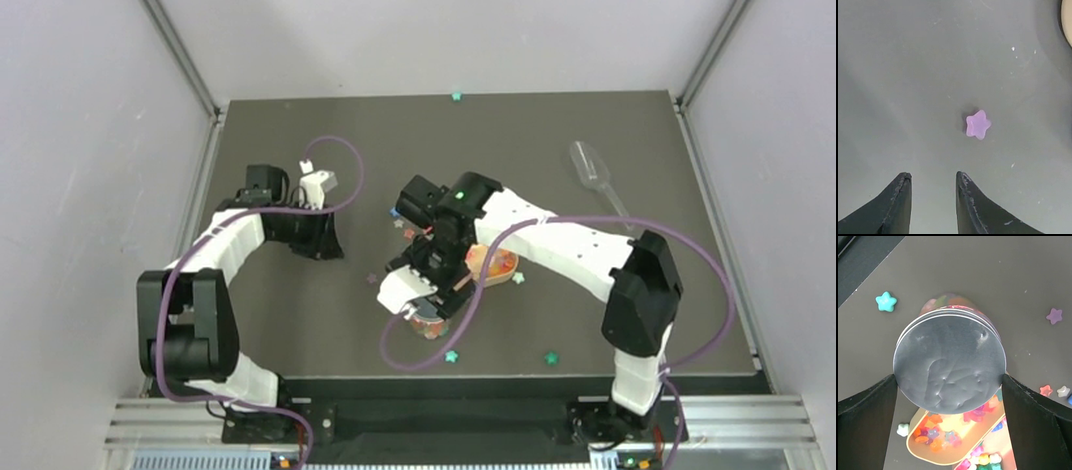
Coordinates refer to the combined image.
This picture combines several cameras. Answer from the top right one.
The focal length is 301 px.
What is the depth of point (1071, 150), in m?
0.274
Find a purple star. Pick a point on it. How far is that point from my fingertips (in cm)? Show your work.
Where the fingertips would meet: pixel (932, 180), depth ≈ 14.9 cm
Purple star: pixel (978, 124), depth ≈ 22.2 cm
Ahead = object depth - fingertip depth = 22.2 - 14.9 = 7.3 cm
Right of the fingertips ≈ 3.4 cm
Down from the fingertips ≈ -3.2 cm
Distance = √(ahead² + right² + down²) = √(7.3² + 3.4² + (-3.2)²) = 8.7 cm
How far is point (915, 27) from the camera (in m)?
0.192
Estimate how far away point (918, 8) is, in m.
0.190
